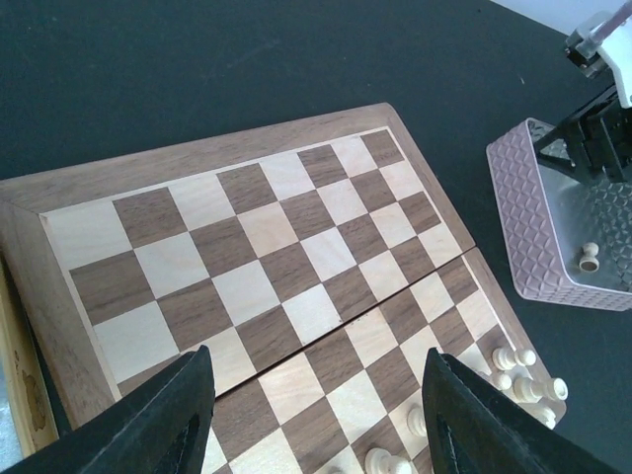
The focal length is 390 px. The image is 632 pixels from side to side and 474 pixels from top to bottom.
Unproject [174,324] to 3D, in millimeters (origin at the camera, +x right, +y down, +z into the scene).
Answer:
(-74, 44, 199)

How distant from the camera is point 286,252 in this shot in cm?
24.0

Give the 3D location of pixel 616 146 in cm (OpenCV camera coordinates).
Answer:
(24.7, -7.7, 31.7)

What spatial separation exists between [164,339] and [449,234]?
220 mm

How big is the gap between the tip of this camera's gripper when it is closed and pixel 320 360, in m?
0.13

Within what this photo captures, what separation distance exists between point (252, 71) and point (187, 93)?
0.06m

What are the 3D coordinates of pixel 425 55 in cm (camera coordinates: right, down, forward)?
(11.8, -20.3, 42.6)

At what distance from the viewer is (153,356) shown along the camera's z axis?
0.621 ft

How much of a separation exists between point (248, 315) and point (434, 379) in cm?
14.5

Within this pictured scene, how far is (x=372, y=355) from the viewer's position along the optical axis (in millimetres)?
240

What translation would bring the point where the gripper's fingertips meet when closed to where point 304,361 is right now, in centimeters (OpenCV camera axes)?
(-0.8, 3.7, 12.5)

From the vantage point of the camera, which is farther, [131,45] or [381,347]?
[131,45]

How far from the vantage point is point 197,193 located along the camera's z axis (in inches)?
9.06

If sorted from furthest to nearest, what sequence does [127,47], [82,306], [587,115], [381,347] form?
[587,115] > [127,47] > [381,347] > [82,306]

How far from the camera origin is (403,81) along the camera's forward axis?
392 millimetres

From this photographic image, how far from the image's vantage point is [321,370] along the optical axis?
223 millimetres

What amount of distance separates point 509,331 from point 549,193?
0.21 m

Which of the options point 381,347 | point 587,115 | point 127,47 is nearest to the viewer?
point 381,347

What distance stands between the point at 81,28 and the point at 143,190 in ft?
0.46

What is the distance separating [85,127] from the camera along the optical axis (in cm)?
23.9

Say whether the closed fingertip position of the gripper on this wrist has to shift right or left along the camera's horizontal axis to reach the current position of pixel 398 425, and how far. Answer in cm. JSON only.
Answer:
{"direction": "right", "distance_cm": 4.8}

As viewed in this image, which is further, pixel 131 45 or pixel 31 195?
pixel 131 45

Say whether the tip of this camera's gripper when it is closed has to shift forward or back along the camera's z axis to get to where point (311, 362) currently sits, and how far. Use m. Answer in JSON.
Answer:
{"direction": "forward", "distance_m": 0.126}

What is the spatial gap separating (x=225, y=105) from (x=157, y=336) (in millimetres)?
178

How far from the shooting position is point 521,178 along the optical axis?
0.36m

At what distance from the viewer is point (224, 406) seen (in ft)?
0.64
